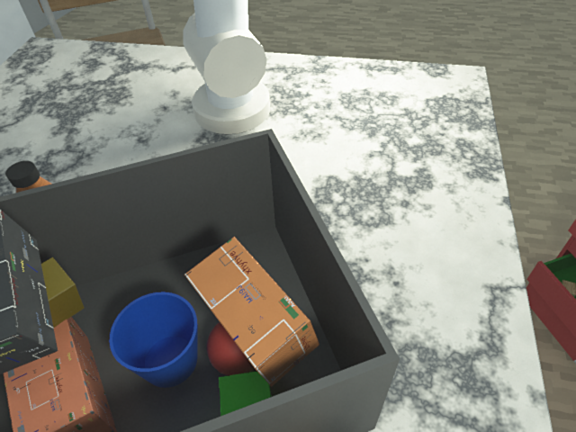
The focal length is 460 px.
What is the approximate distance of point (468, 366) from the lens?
514 millimetres

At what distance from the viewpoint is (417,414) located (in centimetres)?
48.2

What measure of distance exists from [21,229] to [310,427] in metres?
0.321

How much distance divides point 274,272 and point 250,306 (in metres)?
0.188

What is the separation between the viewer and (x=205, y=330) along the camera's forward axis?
1.803 feet

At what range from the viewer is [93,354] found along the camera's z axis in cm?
53.4

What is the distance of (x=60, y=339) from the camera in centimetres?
46.5

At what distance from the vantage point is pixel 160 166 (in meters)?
0.508

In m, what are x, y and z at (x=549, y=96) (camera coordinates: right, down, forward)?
(1.346, -0.614, 2.363)

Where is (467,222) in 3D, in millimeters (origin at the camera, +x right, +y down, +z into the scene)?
(255, 10, 651)

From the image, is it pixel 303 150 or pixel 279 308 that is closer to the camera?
pixel 279 308

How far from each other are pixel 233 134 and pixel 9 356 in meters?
0.512

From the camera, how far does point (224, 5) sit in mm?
660

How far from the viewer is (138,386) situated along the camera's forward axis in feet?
1.664

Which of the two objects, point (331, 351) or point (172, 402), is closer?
point (172, 402)

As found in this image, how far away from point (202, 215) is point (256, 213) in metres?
0.076

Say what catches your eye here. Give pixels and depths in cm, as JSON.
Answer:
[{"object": "box", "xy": [254, 310], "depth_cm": 41.2}, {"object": "cup", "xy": [157, 338], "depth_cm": 53.5}]

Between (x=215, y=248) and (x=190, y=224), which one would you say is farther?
(x=215, y=248)
